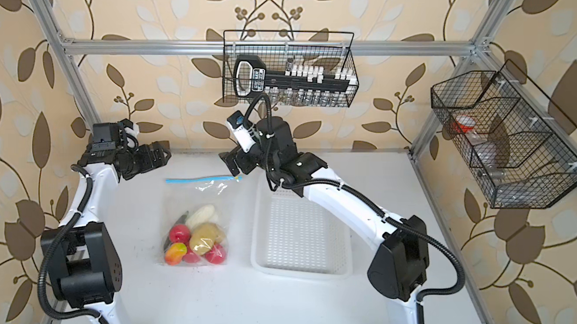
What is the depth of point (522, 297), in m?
0.794
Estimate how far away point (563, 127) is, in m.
0.692
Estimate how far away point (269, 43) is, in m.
0.924
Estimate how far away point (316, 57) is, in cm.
95.3
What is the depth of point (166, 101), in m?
1.094
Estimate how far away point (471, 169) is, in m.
0.763
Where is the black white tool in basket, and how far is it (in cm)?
(251, 78), 84.9 cm
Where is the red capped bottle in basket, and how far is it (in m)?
(462, 123), 0.823 m
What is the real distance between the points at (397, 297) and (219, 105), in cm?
80.4
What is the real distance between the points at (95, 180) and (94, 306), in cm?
22.1
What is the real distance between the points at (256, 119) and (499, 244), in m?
0.804
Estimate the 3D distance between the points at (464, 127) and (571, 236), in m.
0.318
